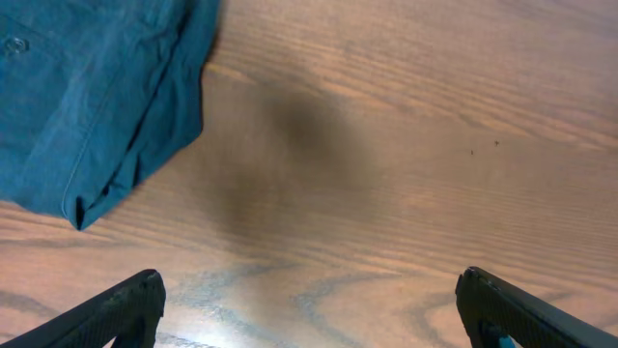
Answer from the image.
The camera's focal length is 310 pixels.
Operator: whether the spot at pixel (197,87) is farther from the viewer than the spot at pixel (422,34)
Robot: No.
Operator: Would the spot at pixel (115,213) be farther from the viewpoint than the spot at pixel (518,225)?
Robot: No.
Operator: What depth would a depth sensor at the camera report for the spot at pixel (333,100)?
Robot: 35.1cm.
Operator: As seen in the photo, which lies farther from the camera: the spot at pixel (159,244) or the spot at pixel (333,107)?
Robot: The spot at pixel (333,107).
